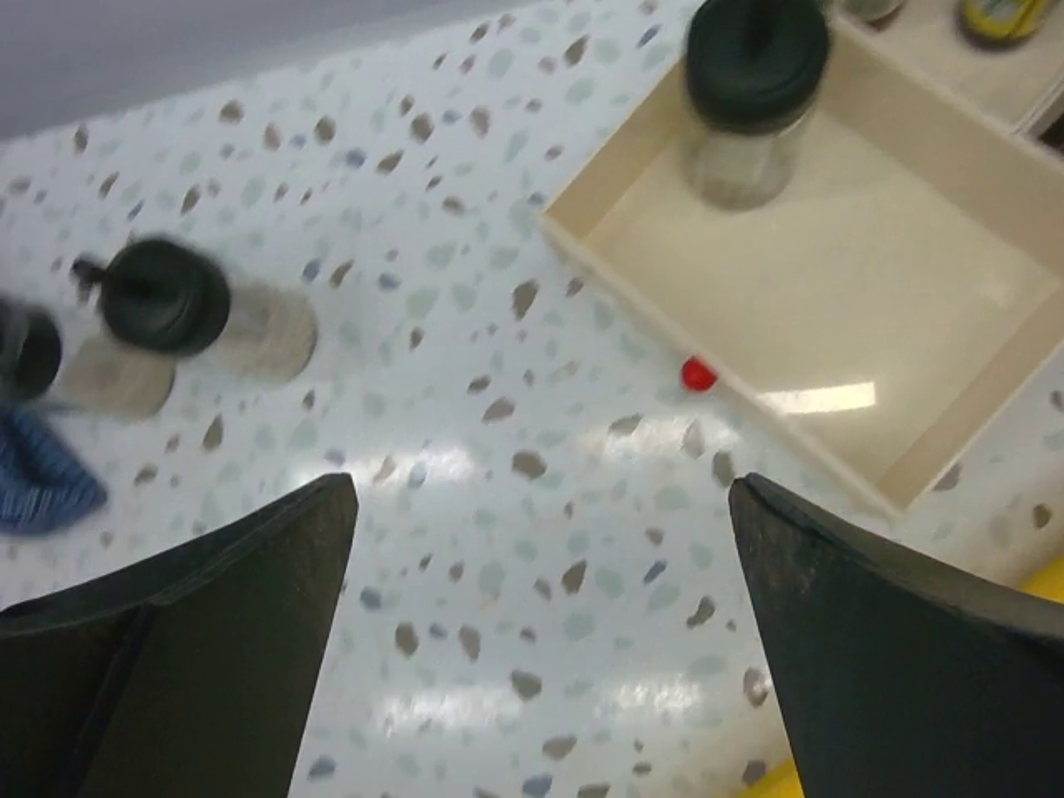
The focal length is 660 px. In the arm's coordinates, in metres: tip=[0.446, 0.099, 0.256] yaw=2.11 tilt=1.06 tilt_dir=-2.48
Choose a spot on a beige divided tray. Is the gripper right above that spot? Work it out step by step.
Beige divided tray: pixel (876, 306)
Going straight down, the gripper lands at: (630, 510)
Offset right in the picture ≈ 0.138 m
Offset up in the picture ≈ 0.111 m
Picture right, in the arm's axes = (cos(yaw), sin(yaw)) = (cos(2.11), sin(2.11)) = (-0.513, 0.858)
Picture up, in the arm's axes = (-sin(yaw), cos(yaw)) = (-0.858, -0.513)
Move = offset right * picture right + offset up * picture up = 0.138 * (-0.513, 0.858) + 0.111 * (-0.858, -0.513) = (-0.166, 0.061) m
New position = tip + move = (0.446, 0.099) + (-0.166, 0.061) = (0.280, 0.160) m
Distance to move = sqrt((-0.166)^2 + 0.061^2) = 0.177 m
Lined up (within 0.02 m)? 0.177 >= 0.02, so no
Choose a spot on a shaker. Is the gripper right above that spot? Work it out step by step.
Shaker: pixel (755, 59)
Going straight down, the gripper lands at: (630, 510)
Offset right in the picture ≈ 0.067 m
Offset up in the picture ≈ 0.185 m
Picture right, in the arm's axes = (cos(yaw), sin(yaw)) = (cos(2.11), sin(2.11)) = (-0.513, 0.858)
Picture up, in the arm's axes = (-sin(yaw), cos(yaw)) = (-0.858, -0.513)
Move = offset right * picture right + offset up * picture up = 0.067 * (-0.513, 0.858) + 0.185 * (-0.858, -0.513) = (-0.193, -0.037) m
New position = tip + move = (0.446, 0.099) + (-0.193, -0.037) = (0.253, 0.062) m
Distance to move = sqrt((-0.193)^2 + (-0.037)^2) = 0.197 m
Lined up (within 0.02 m)? 0.197 >= 0.02, so no
